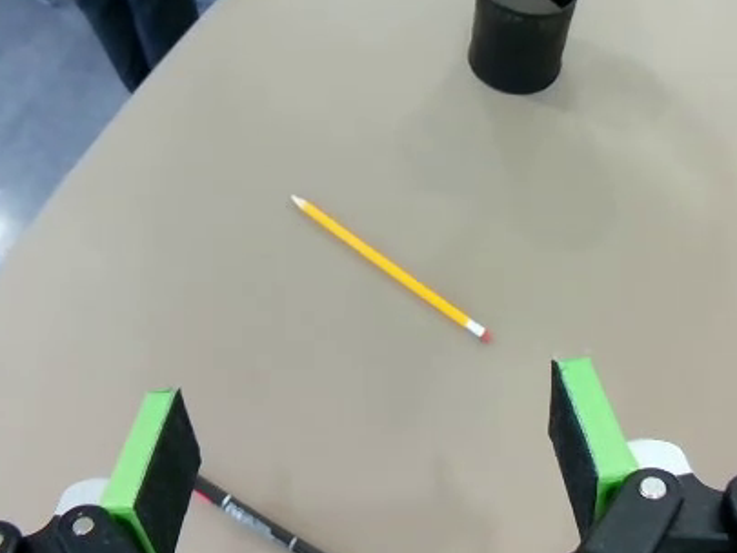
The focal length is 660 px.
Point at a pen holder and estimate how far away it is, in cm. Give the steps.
Position in the image: (526, 17)
Opposite edges: (474, 13), (570, 23)
Size in pixels = √((570 − 474)² + (23 − 13)²) = 97 px
Real size ≈ 7.4 cm
Distance from the camera = focal length × real size ÷ size in pixels = 660 × 7.4 ÷ 97 = 50.4 cm
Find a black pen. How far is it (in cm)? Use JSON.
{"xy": [266, 526], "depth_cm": 39.3}
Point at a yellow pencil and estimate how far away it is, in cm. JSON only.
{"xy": [390, 266], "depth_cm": 47.6}
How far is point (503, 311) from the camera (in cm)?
45.9
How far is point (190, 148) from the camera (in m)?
0.541
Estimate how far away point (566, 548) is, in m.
0.381
